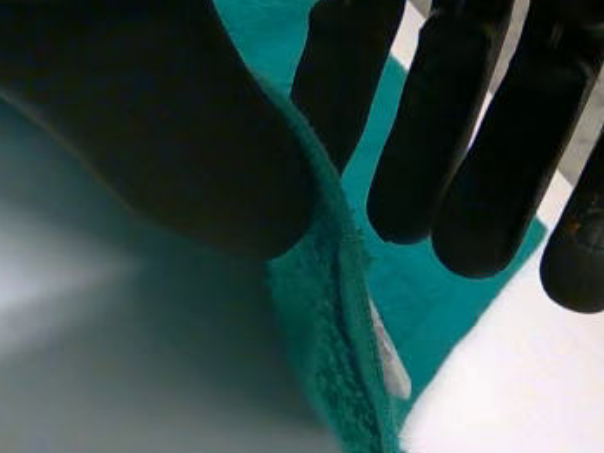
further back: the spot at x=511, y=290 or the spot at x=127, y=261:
The spot at x=511, y=290
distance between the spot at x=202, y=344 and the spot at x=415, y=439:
8.9 centimeters
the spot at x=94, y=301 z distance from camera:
19.4 centimeters
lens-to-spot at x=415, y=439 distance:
23.8 centimeters
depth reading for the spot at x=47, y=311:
18.4 centimeters
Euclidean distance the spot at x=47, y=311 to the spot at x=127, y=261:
3.3 centimeters
